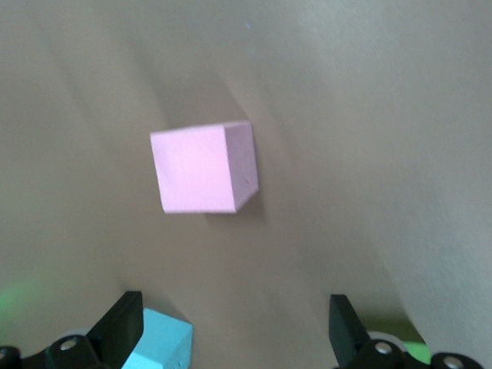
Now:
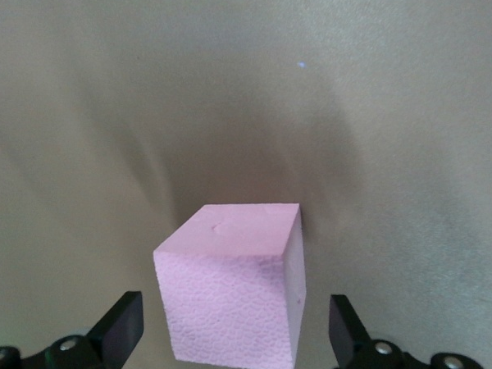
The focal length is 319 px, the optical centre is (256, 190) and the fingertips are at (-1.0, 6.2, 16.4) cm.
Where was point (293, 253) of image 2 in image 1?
[240, 142]
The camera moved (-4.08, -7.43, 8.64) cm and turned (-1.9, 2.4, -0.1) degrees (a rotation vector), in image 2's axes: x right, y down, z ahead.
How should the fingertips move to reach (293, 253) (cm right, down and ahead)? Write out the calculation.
In image 1: (240, 142)
Lens distortion: small
With the camera's turn undone = (240, 142) rotated by (1.9, -2.4, 0.1) degrees = (227, 131)
Parallax in y = 131 - 253 = -122 px
Pixels from centre = 131 - 190 = -59 px
Depth = (focal length * move down - pixels from centre * move ahead) / parallax = (319 * (-7.43) - (-59) * 8.64) / (-122) = (-2370.17 - (-509.76)) / (-122) = -1860.41 / (-122) = 15.2 cm
Right of the camera = (x - centre x) * depth / focal length = (293 - 256) * 15.2 / 319 = 1.8 cm
Down from the camera = (y - centre y) * depth / focal length = (253 - 190) * 15.2 / 319 = 3.0 cm
Offset = (right, down, depth) - fingertips = (1.8, 3.0, 15.2) - (-1.0, 6.2, 16.4) = (2.8, -3.2, -1.2) cm
Between the fingers? no
